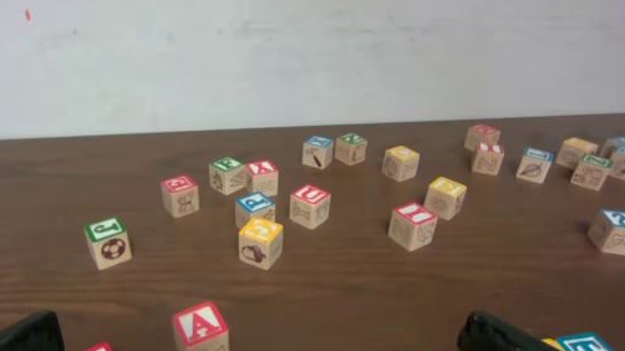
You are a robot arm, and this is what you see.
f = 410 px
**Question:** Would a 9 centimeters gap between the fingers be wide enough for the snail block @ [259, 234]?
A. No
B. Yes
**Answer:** B. Yes

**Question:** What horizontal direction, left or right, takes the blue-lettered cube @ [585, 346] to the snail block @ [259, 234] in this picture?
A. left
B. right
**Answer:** A. left

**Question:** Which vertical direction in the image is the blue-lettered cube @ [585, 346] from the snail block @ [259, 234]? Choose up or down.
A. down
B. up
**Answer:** A. down

